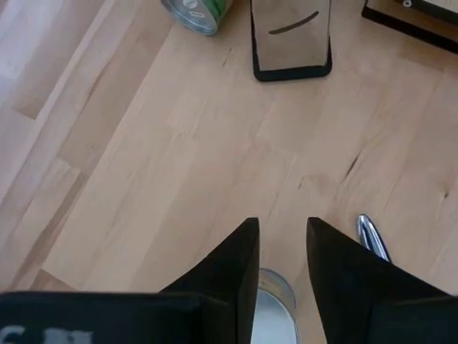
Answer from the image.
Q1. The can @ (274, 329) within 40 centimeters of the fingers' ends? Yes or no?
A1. yes

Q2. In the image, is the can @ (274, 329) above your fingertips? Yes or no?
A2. no

